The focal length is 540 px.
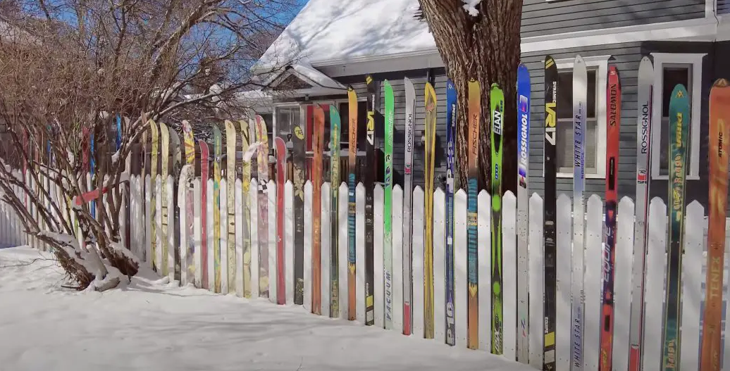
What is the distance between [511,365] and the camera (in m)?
2.93

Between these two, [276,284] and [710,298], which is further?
[276,284]

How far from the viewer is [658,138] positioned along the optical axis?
24.9 feet

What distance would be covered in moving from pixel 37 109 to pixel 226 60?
11.1ft

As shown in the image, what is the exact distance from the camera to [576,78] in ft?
9.03

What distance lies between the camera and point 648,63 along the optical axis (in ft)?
8.44

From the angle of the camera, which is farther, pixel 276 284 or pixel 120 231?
pixel 120 231

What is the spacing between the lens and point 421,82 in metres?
10.4

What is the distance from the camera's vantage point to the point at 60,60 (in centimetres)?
472

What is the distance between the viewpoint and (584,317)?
2.74 meters

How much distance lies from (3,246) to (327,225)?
5.40 metres

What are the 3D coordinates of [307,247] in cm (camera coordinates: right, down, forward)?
(-41, 45, 388)

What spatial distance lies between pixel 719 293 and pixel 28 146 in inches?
257

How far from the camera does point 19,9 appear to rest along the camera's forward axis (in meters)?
6.95

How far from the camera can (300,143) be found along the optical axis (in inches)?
159

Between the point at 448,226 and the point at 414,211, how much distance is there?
9.1 inches

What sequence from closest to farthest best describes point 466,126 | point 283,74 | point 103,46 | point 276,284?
point 466,126, point 276,284, point 103,46, point 283,74

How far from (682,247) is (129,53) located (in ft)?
16.7

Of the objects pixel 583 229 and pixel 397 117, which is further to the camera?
pixel 397 117

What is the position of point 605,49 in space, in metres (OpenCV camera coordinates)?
(3.80, -2.15, 8.38)

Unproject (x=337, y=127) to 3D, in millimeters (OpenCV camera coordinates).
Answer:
(-187, -400, 3720)

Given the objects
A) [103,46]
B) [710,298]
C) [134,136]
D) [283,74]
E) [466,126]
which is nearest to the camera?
[710,298]

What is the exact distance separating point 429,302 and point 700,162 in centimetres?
681
